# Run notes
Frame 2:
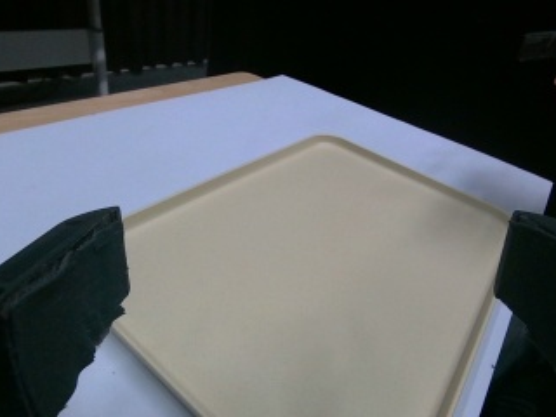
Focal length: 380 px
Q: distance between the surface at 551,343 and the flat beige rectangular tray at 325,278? 0.229 metres
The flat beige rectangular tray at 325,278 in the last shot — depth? 0.299 metres
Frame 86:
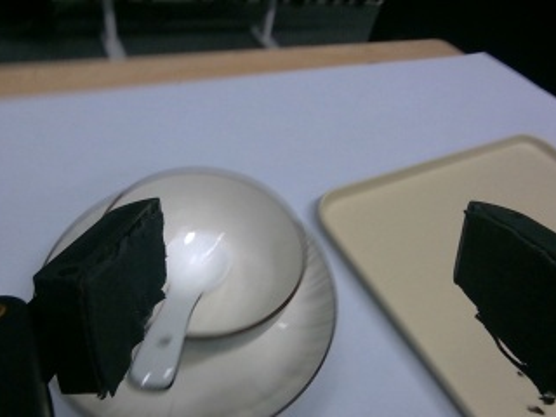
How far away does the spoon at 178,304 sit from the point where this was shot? 0.235 metres
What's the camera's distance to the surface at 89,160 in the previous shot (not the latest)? 0.381 metres
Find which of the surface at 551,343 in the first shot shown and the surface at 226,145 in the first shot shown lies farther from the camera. the surface at 226,145 in the first shot shown
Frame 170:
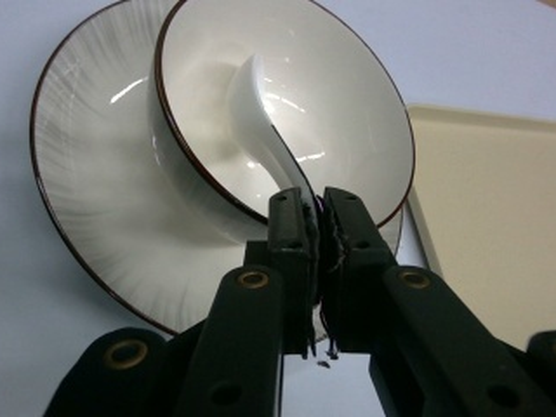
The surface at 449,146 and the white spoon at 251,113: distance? 0.215 metres
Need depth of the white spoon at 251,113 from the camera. 0.141 metres
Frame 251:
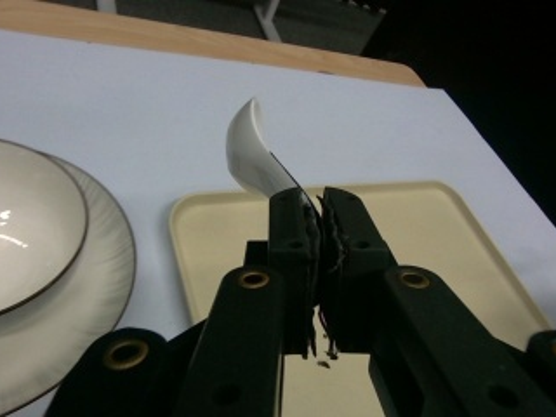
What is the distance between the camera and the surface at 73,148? 0.313 metres
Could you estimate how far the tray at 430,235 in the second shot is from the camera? 0.342 metres
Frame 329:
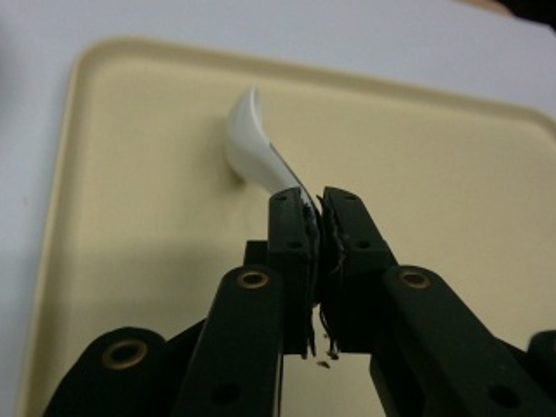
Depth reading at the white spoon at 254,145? 0.153 metres
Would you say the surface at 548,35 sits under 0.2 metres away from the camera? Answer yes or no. no
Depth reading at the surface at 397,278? 0.073 metres
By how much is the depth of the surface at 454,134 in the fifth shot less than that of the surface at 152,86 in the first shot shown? 1.810 metres
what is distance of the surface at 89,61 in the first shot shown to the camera 1.550 metres
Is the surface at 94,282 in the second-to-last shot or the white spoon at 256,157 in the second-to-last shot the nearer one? the white spoon at 256,157 in the second-to-last shot
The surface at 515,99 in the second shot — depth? 0.597 metres
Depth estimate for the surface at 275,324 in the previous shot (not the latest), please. 0.060 metres
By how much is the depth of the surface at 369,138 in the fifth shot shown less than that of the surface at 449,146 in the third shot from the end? 0.058 metres
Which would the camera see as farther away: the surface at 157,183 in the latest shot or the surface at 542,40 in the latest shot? the surface at 542,40 in the latest shot
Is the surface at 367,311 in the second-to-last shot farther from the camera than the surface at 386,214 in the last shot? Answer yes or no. no
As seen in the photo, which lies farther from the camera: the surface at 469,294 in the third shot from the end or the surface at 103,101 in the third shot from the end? the surface at 469,294 in the third shot from the end
